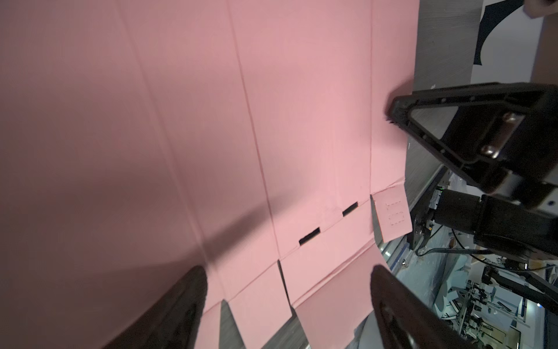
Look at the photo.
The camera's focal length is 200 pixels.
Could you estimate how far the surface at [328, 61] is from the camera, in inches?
4.6 inches

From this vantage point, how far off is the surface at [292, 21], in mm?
98 millimetres

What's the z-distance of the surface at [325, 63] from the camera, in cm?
11.6 centimetres

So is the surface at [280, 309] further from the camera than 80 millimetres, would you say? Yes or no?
Yes

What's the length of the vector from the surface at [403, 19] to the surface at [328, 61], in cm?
8.2 centimetres

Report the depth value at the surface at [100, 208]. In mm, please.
70 millimetres

